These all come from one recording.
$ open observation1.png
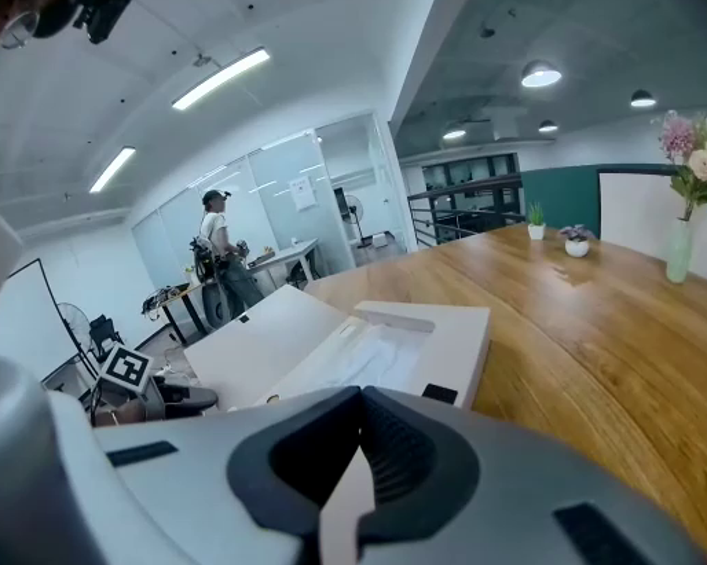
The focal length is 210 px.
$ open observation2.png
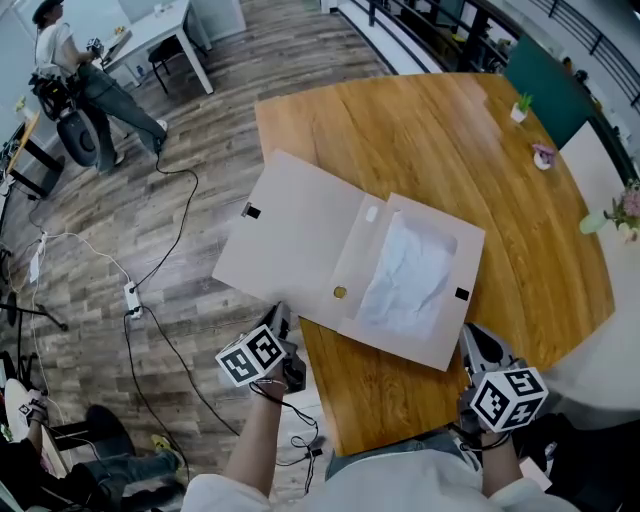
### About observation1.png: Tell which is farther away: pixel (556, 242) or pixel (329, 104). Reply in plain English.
Pixel (329, 104).

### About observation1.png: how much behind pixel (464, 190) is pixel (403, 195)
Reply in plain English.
Approximately 1.52m.

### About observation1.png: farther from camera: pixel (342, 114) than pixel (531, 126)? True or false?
false

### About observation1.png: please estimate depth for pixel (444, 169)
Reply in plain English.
The depth is 4.99m.

